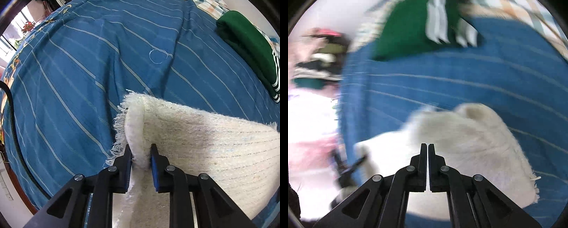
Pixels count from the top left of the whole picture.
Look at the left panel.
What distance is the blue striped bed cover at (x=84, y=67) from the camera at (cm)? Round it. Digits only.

16

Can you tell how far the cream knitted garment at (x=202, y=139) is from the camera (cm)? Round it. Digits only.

12

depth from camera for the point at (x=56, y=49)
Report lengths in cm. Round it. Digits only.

18

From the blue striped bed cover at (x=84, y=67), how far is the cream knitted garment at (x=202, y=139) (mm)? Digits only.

209

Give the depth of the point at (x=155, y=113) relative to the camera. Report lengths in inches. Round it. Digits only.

5

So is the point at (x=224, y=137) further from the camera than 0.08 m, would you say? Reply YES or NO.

YES.

